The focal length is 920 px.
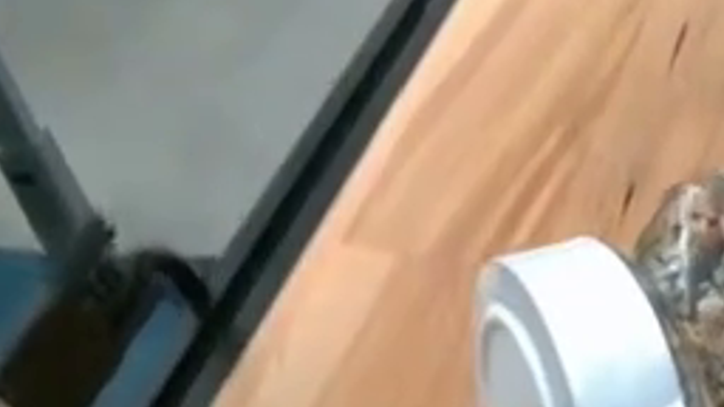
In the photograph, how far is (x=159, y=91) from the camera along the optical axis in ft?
5.020

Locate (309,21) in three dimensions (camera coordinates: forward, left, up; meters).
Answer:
(1.571, 0.082, 0.292)

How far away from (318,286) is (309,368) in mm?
20

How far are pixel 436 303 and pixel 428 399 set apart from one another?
0.073 ft

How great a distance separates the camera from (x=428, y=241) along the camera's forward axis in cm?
19.3

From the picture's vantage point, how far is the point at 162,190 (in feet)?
4.456

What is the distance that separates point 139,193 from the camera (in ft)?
4.485

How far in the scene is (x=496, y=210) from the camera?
0.639 feet

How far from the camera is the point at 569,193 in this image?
0.634 feet

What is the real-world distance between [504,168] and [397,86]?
42 millimetres

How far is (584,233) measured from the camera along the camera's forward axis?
0.185 m

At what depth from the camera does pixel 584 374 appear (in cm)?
10.5

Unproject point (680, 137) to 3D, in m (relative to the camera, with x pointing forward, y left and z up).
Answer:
(0.198, -0.068, 0.014)

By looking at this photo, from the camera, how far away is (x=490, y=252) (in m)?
0.187

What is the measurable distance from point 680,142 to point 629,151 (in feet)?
0.035

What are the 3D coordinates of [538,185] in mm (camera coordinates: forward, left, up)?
(197, -38, 4)
